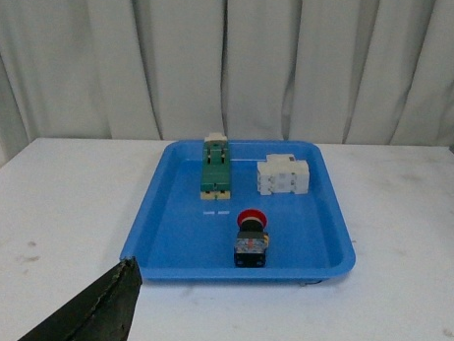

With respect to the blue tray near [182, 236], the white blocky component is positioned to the right in the frame.
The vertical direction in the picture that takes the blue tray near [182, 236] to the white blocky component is up.
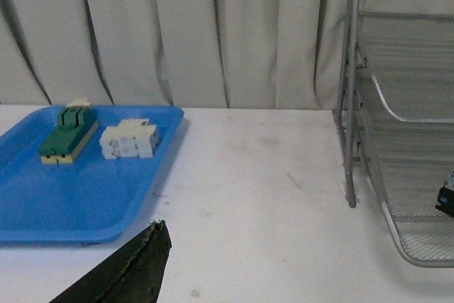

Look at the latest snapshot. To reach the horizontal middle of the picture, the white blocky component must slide right.
